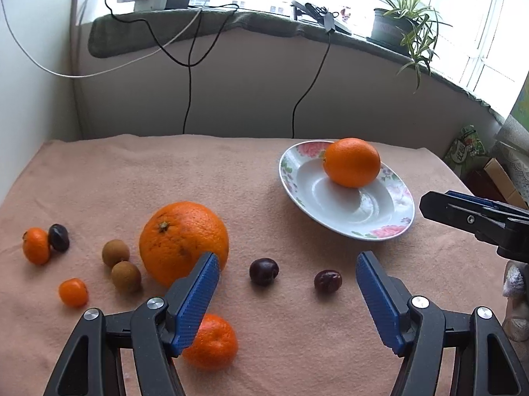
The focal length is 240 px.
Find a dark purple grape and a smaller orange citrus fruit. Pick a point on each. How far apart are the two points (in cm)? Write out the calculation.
Dark purple grape: at (263, 269), depth ≈ 18.5 cm
Smaller orange citrus fruit: at (213, 350), depth ≈ 11.6 cm
Gap in the image plane ≈ 4.1 cm
Depth gap = 18.5 − 11.6 = 6.9 cm
Distance = √(gap in the image plane² + depth gap²) = √(4.1² + 6.9²) = 8.0 cm
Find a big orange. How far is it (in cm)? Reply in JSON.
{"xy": [180, 231], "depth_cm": 15.1}
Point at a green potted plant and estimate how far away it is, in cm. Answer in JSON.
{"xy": [408, 27], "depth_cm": 42.6}
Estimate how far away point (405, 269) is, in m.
0.229
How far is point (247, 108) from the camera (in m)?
0.465
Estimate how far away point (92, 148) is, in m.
0.261
